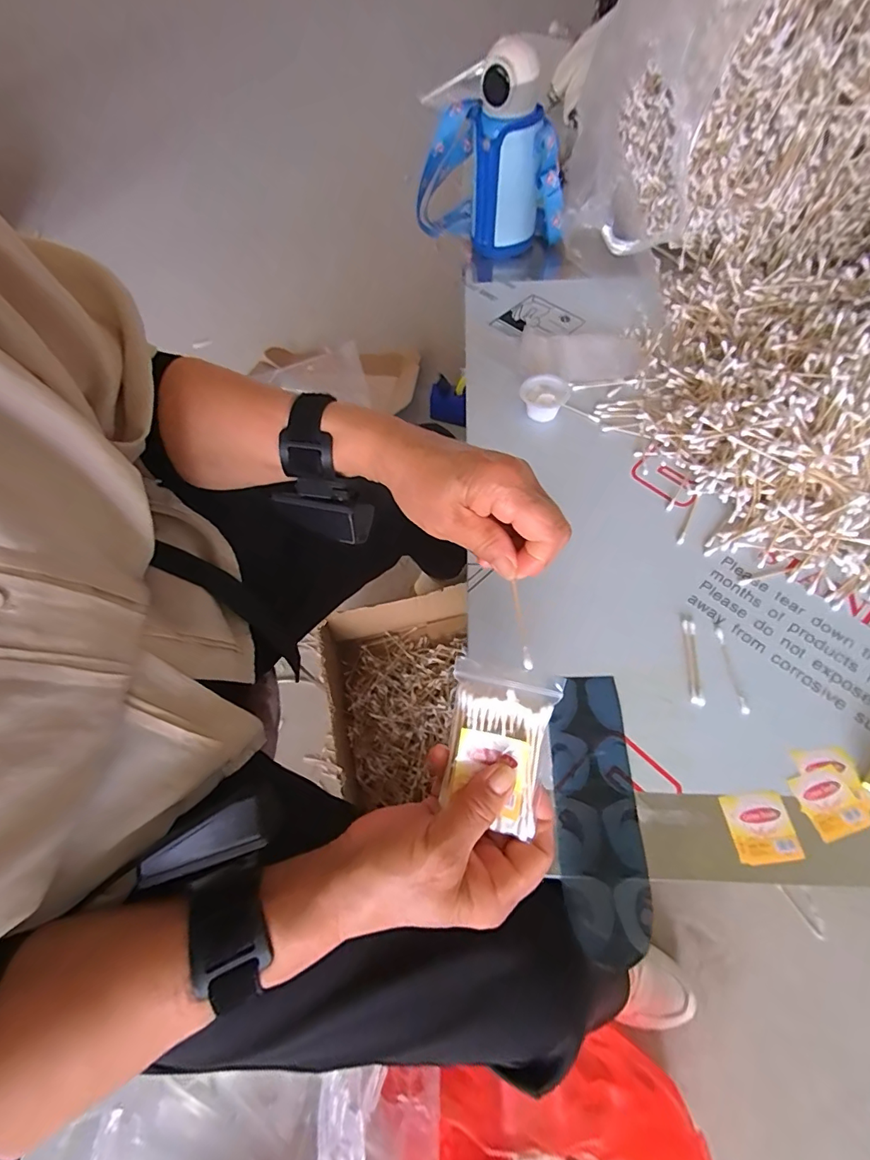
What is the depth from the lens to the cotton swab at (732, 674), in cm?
39.7
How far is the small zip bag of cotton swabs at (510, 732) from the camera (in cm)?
27.2
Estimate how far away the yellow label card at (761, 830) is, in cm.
34.1
